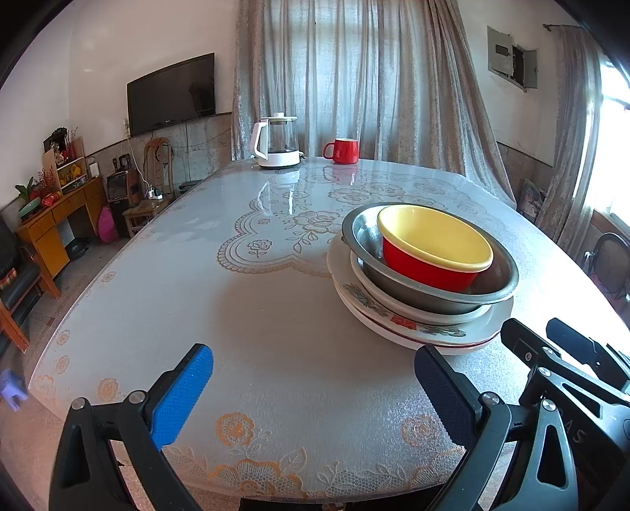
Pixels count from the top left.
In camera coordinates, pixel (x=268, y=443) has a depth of 126 millimeters.
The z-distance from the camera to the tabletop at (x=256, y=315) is 218 millimeters.
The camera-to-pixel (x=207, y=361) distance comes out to 99 millimeters.
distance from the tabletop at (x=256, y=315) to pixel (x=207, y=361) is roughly 119 millimeters
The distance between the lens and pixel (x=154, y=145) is 1660 millimeters.
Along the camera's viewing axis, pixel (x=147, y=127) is 1560 millimeters out.
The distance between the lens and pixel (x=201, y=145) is 1767 millimeters.
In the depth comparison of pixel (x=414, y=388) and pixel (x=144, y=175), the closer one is pixel (x=414, y=388).
